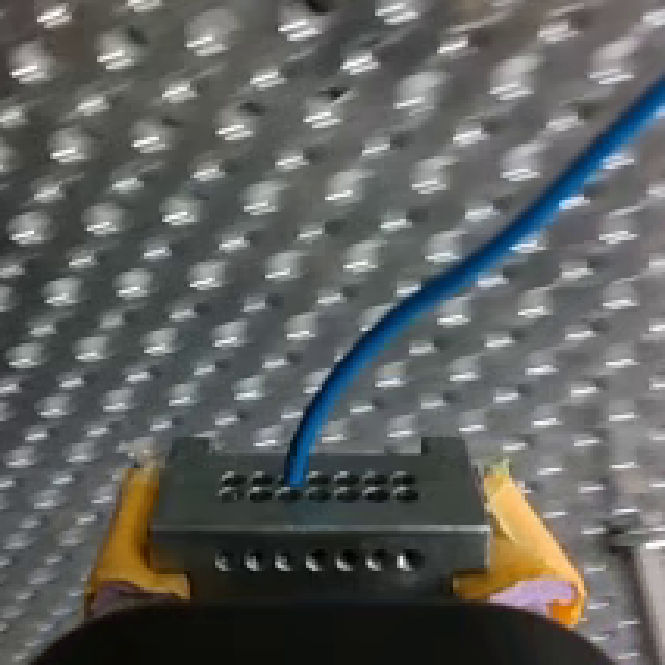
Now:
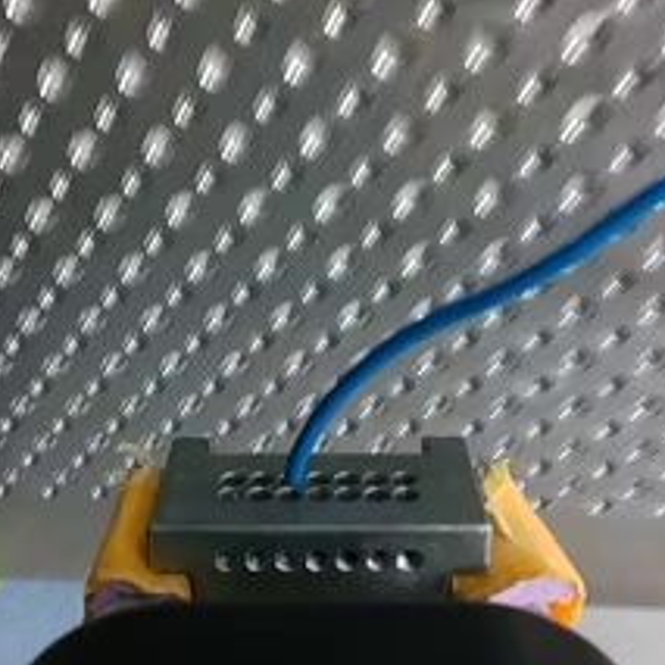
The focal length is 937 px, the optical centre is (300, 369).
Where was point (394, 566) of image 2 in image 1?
moved
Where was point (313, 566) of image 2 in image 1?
moved
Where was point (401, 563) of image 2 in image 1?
moved
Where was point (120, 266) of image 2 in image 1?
out of view
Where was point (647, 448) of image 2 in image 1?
hidden
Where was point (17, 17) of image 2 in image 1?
out of view
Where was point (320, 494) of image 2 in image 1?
on the gripper
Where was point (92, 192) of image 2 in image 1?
out of view
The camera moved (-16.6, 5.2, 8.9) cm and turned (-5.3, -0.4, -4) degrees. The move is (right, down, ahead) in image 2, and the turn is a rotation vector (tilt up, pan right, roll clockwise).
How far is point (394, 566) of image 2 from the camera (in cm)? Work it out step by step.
In image 1: it moved, so can't triangulate
Estimated depth ≈ 11.3 cm
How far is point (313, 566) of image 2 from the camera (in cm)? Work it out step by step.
In image 1: it moved, so can't triangulate
Estimated depth ≈ 11.3 cm
